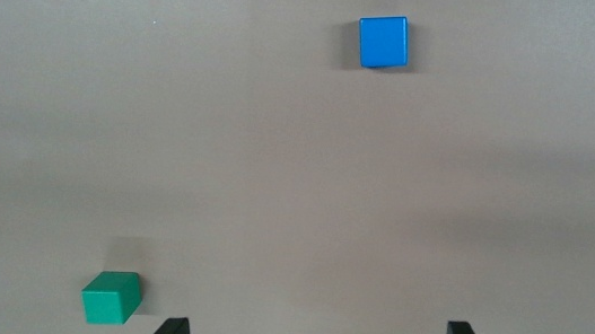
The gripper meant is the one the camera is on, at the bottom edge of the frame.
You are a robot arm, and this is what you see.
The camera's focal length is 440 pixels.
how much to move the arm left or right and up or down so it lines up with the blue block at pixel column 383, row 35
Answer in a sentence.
Go 0.046 meters to the right and 0.168 meters up.
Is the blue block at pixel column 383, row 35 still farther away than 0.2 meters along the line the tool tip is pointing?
yes
